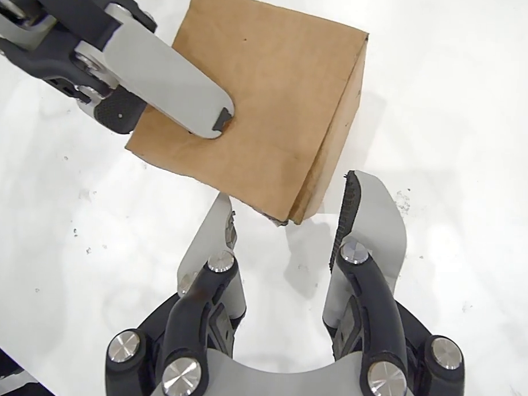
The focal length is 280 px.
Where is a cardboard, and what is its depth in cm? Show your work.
Position in the image: (290, 71)
Edge pixels: (217, 188), (294, 11)
Apparent size = √((294 − 217)² + (188 − 11)²) = 193 px
True size ≈ 8.2 cm
Depth = focal length × true size ÷ apparent size = 280 × 8.2 ÷ 193 = 11.9 cm
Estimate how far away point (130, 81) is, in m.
0.10
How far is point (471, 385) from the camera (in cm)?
16.3
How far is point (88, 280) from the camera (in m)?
0.23
